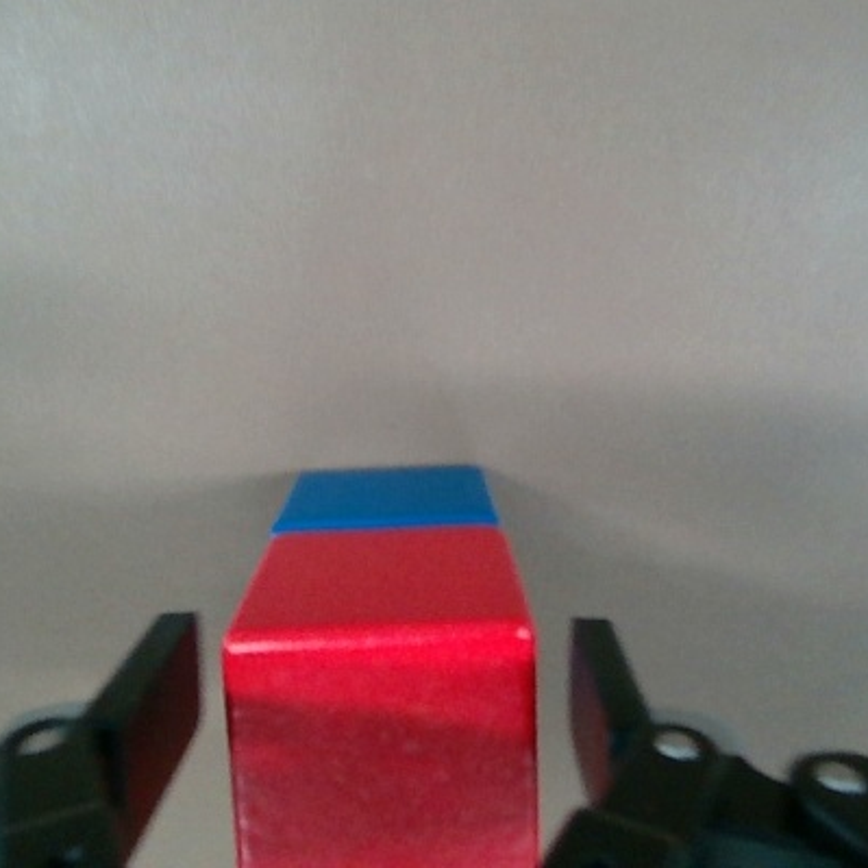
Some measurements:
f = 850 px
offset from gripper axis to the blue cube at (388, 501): left 0.2 cm, up 2.2 cm
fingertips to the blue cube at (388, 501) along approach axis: 3.1 cm
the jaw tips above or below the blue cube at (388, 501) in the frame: below
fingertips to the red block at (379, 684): 3.6 cm
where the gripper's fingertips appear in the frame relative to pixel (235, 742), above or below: above
